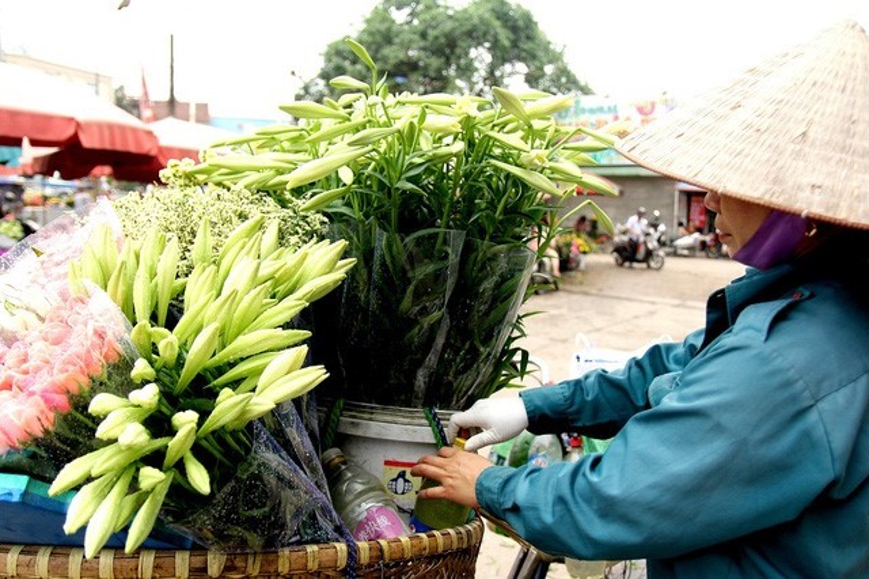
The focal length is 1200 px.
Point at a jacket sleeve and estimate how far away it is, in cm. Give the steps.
Location: (674, 460)
Edge pixels: (489, 511), (815, 413)
Size in the image = sqrt((815 - 489)^2 + (511 - 413)^2) = 340 px
Actual size ≈ 42.8 cm
Distance = focal length * actual size / size in the image = 1200 * 42.8 / 340 = 151.1 cm
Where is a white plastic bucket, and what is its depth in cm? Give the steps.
Location: (389, 445)
Edge pixels: (349, 402), (421, 481)
Size in the image = sqrt((421 - 349)^2 + (481 - 402)^2) = 107 px
Actual size ≈ 16.2 cm
Distance = focal length * actual size / size in the image = 1200 * 16.2 / 107 = 181.7 cm
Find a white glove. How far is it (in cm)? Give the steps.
Location: (490, 422)
Edge pixels: (448, 432), (526, 412)
Size in the image = sqrt((526 - 448)^2 + (432 - 412)^2) = 81 px
Actual size ≈ 12.4 cm
Distance = focal length * actual size / size in the image = 1200 * 12.4 / 81 = 183.7 cm
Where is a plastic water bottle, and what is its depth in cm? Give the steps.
Location: (439, 506)
Edge pixels: (428, 530), (466, 432)
Size in the image = sqrt((466 - 428)^2 + (530 - 432)^2) = 105 px
Actual size ≈ 15.8 cm
Distance = focal length * actual size / size in the image = 1200 * 15.8 / 105 = 180.6 cm
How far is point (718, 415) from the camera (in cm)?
148.8
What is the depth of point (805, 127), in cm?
152.2
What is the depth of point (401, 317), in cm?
179.0
